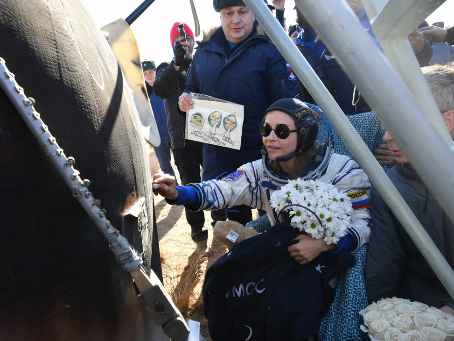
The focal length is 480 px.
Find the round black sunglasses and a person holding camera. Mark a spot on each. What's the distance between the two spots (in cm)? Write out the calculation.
Round black sunglasses: at (278, 131), depth ≈ 204.3 cm
Person holding camera: at (177, 126), depth ≈ 337.7 cm
Offset in the image plane ≈ 55.8 cm
Depth offset = 337.7 - 204.3 = 133.4 cm
Total distance = √(offset in the image plane² + depth offset²) = √(55.8² + 133.4²) = 144.6 cm
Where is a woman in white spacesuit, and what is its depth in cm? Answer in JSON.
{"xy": [277, 170], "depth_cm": 211.0}
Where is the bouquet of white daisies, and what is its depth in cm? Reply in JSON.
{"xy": [315, 208], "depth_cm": 182.1}
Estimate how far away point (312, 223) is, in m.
1.83
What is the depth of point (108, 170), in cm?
131.9
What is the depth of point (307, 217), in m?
1.82
